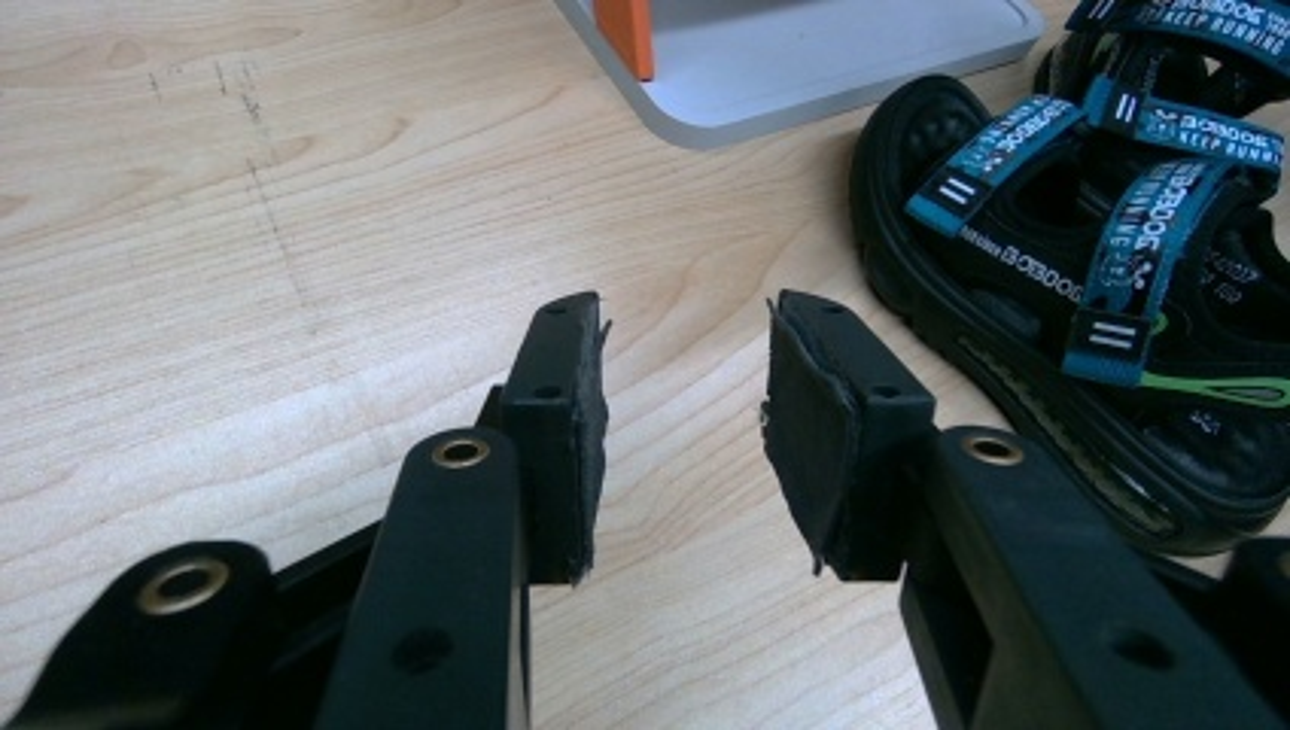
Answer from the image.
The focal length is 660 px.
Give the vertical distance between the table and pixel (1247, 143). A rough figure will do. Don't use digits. eight centimetres
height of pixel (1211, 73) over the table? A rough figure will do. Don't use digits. seven centimetres
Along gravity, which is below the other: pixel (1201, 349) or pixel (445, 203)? pixel (445, 203)
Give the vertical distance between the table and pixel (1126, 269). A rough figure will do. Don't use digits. seven centimetres
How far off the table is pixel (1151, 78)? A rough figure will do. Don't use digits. seven centimetres
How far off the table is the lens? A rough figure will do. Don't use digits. eighteen centimetres
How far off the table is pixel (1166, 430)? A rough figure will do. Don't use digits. four centimetres
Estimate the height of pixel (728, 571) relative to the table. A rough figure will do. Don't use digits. zero centimetres
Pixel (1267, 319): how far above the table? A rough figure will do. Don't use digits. six centimetres
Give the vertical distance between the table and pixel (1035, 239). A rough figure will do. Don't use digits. five centimetres
